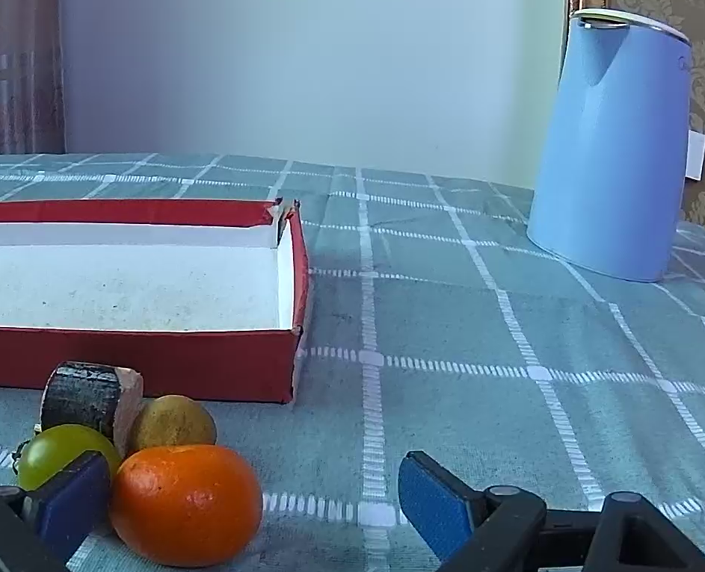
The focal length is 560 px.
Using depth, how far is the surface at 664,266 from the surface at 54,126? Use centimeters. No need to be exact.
I get 144 centimeters.
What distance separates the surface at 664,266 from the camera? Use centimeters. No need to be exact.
Somewhere near 47 centimeters.
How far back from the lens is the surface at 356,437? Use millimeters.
About 220 millimeters from the camera.
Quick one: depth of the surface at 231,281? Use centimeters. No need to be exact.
About 34 centimeters.
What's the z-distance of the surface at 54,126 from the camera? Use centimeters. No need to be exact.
132 centimeters.
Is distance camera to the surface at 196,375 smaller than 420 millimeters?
Yes
